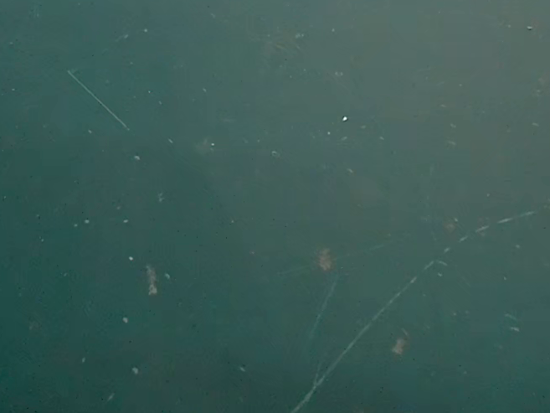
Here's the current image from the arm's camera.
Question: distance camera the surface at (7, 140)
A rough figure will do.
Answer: It's about 24cm away.

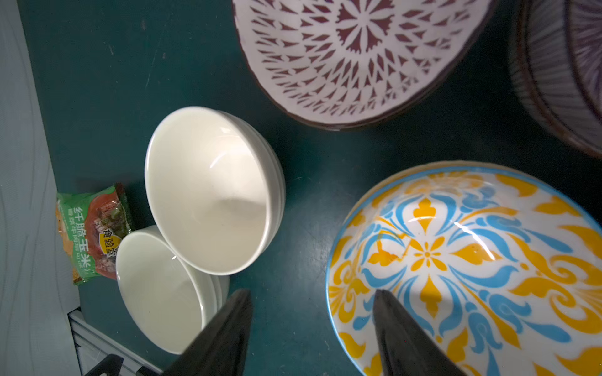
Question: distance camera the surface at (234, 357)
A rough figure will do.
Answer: It's about 8cm away.

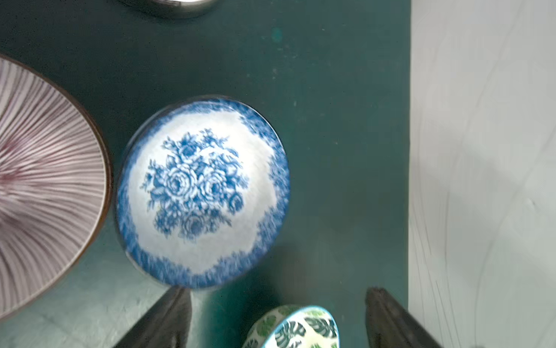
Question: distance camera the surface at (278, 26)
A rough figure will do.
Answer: It's about 25cm away.

